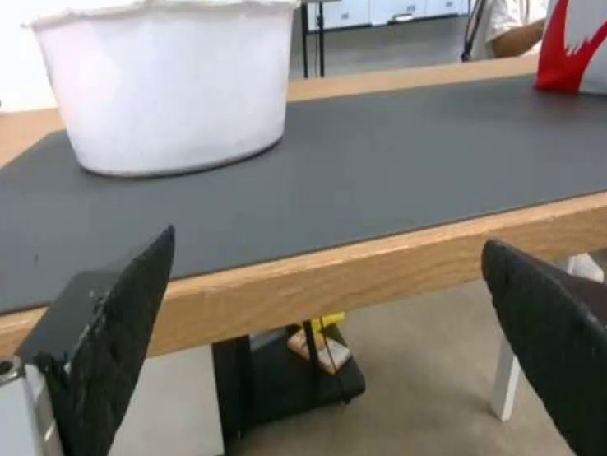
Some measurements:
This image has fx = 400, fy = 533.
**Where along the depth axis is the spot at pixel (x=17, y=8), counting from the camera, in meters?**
0.683

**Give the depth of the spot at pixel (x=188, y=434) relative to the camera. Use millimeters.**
1014

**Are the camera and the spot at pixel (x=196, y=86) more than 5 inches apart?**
Yes

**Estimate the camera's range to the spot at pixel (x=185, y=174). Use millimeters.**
319

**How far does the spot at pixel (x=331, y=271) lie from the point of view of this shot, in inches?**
8.2

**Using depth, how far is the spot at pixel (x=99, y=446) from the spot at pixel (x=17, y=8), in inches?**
32.0

